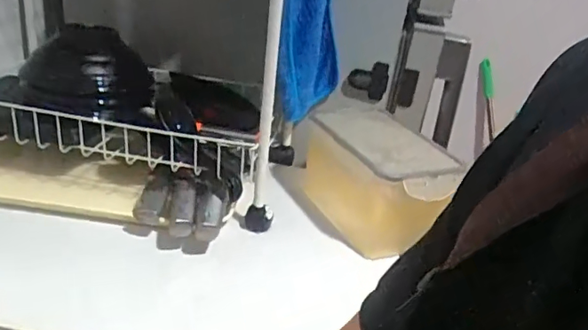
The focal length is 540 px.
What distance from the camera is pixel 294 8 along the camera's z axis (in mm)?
669

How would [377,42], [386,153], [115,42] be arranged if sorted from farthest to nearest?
[377,42]
[115,42]
[386,153]

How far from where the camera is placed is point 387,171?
580 mm

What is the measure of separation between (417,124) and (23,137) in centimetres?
53.0

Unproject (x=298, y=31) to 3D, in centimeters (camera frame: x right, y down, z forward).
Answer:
(0.6, -17.4, 69.8)

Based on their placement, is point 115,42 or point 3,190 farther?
point 115,42

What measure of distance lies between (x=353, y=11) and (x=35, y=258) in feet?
1.748

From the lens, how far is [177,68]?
2.620 feet

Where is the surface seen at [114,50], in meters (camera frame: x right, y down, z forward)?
(-0.238, -0.152, 0.712)

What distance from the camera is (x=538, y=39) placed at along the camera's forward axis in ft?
4.356

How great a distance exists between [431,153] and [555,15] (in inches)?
35.55

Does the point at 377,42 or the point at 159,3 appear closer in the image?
the point at 159,3

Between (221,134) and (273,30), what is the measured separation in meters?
0.190

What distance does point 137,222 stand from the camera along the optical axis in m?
0.622

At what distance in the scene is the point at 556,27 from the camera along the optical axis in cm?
132.8

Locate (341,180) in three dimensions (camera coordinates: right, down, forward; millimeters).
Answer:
(59, 19, 669)

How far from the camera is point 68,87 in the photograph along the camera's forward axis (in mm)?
652

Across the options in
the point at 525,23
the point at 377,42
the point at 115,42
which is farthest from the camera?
the point at 525,23

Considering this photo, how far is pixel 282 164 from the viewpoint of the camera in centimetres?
81.9

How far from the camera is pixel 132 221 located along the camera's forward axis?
0.619 m

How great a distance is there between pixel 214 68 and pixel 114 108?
206 mm

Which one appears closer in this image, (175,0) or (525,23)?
(175,0)

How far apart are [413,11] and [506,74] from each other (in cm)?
69.6
